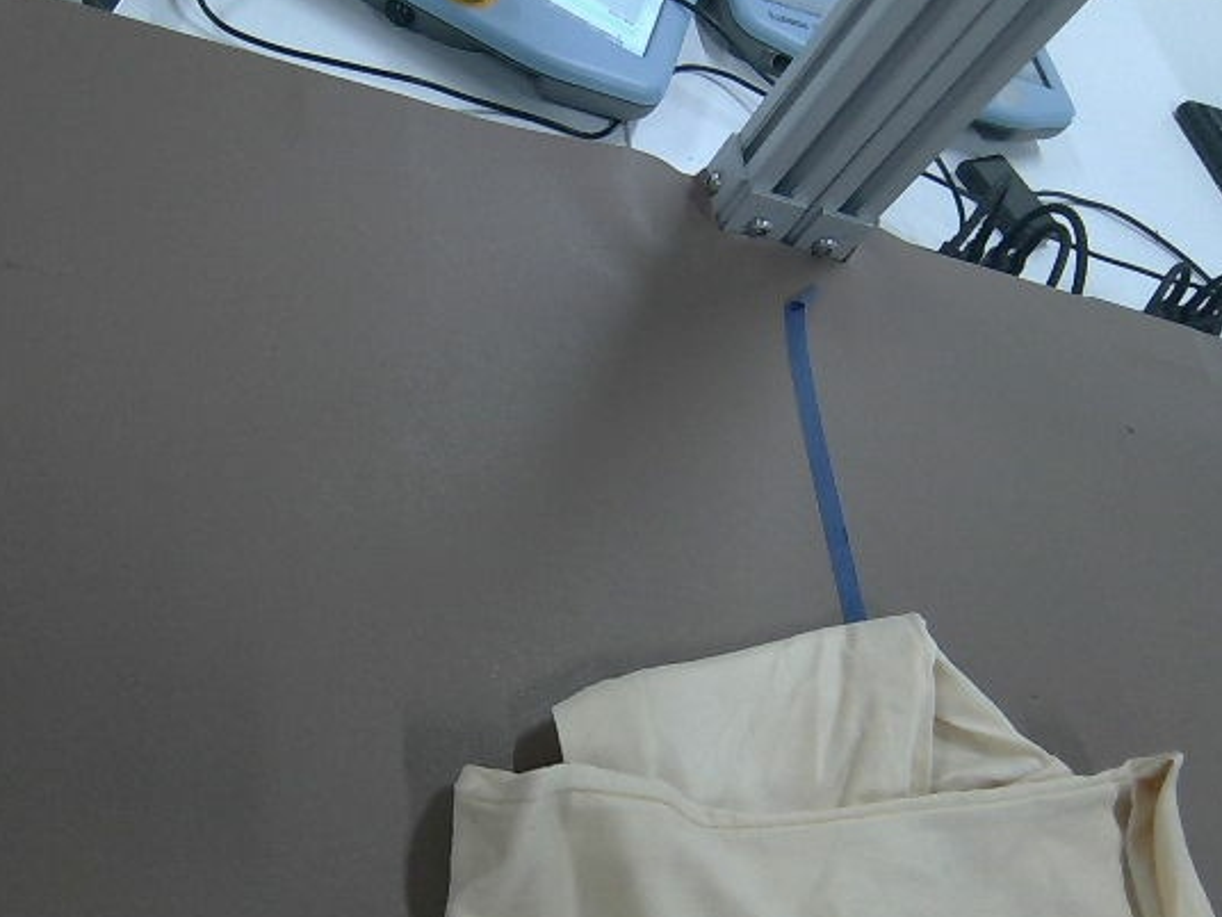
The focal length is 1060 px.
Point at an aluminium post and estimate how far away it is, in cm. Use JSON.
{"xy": [796, 172], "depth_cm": 40.7}
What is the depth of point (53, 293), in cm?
30.4
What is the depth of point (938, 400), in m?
0.436
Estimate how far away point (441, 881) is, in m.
0.269
